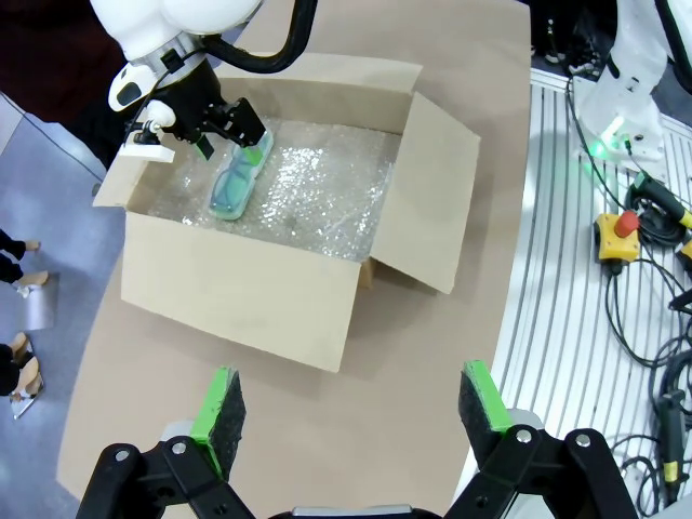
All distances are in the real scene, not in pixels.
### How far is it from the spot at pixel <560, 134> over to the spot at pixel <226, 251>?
0.720 m.

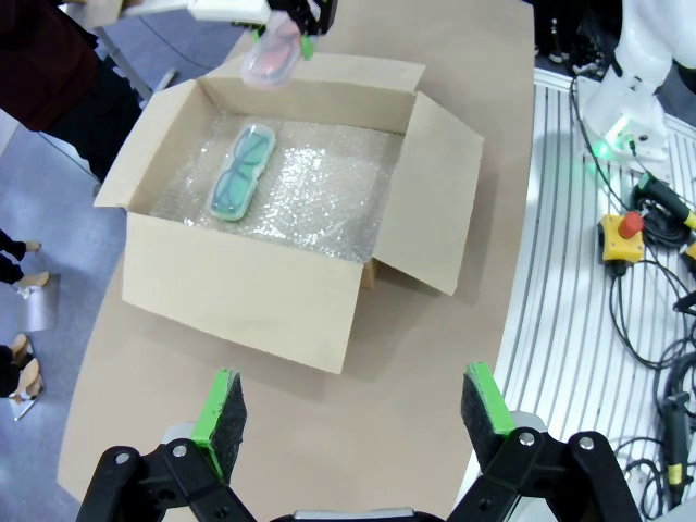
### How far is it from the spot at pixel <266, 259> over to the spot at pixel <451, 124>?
0.306 m.

